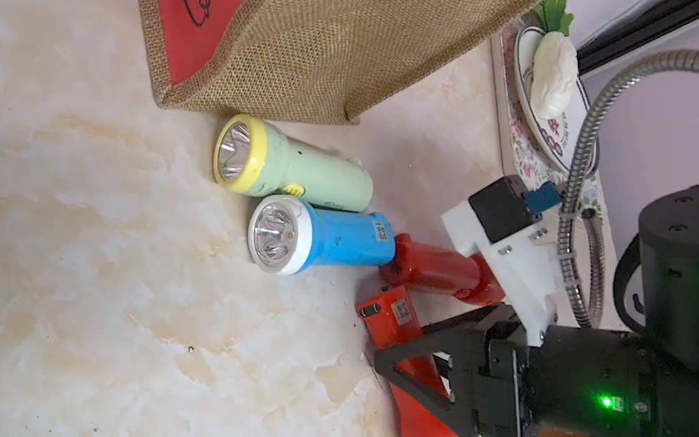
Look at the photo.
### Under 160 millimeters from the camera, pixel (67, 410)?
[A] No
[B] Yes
A

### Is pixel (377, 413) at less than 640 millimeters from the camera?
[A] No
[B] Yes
B

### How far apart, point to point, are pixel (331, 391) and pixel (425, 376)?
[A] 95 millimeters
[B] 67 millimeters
B

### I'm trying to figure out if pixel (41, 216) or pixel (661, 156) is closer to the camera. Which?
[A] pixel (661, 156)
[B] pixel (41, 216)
B

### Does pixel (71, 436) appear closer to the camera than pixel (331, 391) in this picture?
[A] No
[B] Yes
B

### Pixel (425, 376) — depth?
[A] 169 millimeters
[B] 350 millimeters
B

